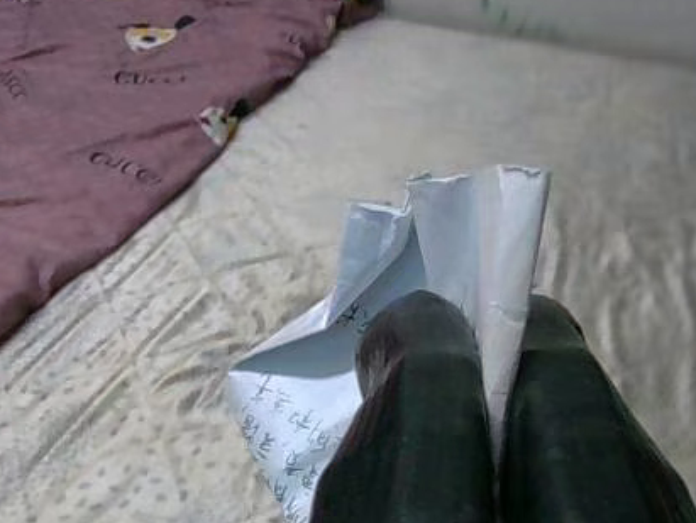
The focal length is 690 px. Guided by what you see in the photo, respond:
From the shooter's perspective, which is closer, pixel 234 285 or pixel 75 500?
pixel 75 500

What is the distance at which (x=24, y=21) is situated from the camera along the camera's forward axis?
1.216 metres

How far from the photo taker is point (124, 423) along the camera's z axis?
0.573m

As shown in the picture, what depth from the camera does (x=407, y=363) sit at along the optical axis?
6.8 centimetres

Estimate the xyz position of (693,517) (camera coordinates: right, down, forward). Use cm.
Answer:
(3.2, 2.3, 5.9)

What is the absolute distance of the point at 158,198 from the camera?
2.727 feet

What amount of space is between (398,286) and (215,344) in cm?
53.8

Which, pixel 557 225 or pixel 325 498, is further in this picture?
pixel 557 225

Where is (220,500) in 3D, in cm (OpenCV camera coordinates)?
(-9.3, 17.7, 51.3)

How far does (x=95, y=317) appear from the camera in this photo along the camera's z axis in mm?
677

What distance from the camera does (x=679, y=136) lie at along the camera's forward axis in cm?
99.8

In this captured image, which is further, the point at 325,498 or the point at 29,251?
the point at 29,251

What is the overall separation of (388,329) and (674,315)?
684 mm

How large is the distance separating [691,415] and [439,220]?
558mm

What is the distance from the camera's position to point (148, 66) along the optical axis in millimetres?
1084

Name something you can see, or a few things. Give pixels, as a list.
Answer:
- crumpled paper (412, 281)

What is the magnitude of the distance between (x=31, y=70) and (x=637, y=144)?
35.20 inches

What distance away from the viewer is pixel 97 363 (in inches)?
24.73
